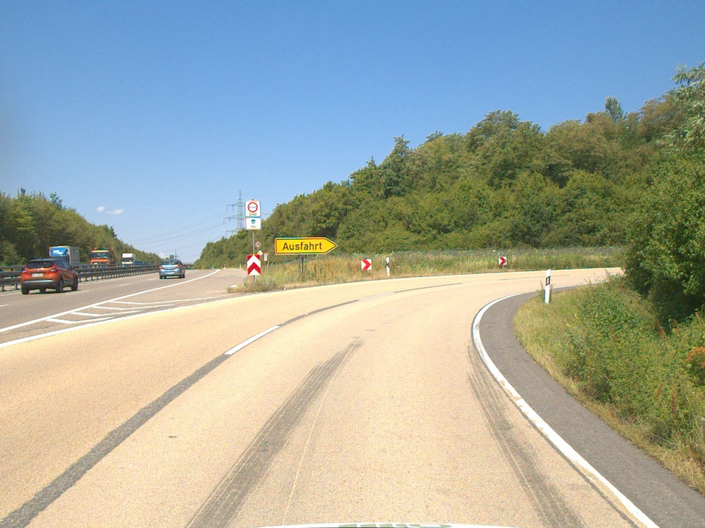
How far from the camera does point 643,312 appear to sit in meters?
15.1

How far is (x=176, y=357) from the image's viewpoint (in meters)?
10.0

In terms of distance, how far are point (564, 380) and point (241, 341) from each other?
532 centimetres

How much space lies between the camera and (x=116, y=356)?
1015cm

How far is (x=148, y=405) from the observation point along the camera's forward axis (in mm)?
6965

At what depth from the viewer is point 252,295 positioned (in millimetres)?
22638

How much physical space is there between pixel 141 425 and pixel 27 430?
935mm

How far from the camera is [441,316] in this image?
55.0ft

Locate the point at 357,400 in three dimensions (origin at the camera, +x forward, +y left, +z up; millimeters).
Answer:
(7446, -53, -1361)

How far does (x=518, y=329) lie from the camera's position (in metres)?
14.1

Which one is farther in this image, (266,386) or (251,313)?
(251,313)

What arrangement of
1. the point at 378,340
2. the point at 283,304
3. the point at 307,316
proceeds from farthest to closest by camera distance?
the point at 283,304 > the point at 307,316 > the point at 378,340

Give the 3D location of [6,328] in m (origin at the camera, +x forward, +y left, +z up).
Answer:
(14.10, 6.84, -1.22)

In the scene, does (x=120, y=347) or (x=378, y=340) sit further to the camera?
(x=378, y=340)

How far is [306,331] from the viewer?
43.5 feet

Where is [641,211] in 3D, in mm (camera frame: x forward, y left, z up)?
(19196, -7831, 1352)

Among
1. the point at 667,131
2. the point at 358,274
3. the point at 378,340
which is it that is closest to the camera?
the point at 378,340

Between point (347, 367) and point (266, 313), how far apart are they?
7.39 meters

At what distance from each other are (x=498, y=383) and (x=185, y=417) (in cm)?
386

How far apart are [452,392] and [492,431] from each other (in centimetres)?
169

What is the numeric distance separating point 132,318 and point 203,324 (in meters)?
2.03

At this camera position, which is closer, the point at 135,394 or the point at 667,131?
the point at 135,394

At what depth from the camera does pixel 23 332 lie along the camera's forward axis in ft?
43.1
